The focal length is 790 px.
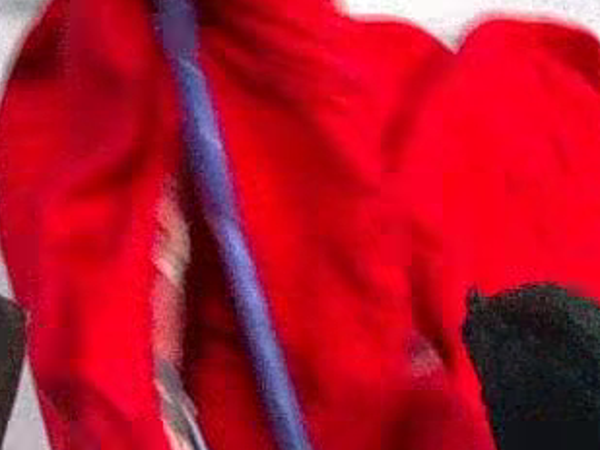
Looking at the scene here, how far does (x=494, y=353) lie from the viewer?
101 mm

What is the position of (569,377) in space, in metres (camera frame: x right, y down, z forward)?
(0.027, 0.015, 0.083)

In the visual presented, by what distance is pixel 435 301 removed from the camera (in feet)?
1.026

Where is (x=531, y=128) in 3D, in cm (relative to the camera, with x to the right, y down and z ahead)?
(12.1, -5.1, 44.0)

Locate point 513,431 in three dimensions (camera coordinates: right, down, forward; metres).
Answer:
(0.025, 0.024, 0.094)

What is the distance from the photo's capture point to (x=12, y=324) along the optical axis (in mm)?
95

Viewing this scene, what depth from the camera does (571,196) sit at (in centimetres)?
41.9

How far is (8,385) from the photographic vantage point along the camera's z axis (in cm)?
9.3

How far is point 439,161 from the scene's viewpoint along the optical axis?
0.382 meters

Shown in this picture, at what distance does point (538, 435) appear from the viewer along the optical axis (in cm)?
8.8

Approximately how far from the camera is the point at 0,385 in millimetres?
87

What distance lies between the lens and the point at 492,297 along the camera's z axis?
0.338 ft
